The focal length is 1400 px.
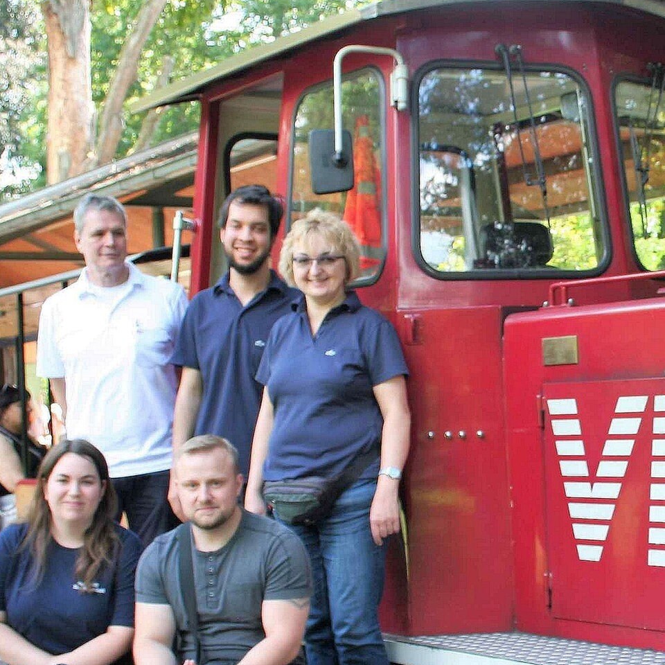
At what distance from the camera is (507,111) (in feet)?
17.1

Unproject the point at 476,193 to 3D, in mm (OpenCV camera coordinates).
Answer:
(526, -507, 5159)

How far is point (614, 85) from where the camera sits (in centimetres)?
530

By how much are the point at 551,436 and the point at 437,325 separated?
578 millimetres

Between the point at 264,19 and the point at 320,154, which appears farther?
the point at 264,19

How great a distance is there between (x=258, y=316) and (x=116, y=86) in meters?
19.7

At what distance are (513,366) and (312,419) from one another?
0.74m

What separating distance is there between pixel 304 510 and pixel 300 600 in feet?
1.47

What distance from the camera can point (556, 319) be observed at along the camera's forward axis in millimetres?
4816

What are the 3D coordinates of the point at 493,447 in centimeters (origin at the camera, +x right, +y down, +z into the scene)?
(58, 41, 504)

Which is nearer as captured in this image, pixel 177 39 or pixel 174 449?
pixel 174 449

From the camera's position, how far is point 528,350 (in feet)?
16.1

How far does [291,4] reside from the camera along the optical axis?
34.8m

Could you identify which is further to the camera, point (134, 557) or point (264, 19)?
point (264, 19)

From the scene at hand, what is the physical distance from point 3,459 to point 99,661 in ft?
14.2

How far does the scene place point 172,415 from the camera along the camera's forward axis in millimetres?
5636

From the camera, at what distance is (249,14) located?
1393 inches

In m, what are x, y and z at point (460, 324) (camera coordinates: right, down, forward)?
(0.46, -0.03, 5.03)

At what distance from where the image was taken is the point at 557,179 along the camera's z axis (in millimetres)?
5181

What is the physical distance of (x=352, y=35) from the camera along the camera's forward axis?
209 inches

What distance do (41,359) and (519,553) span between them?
220 cm
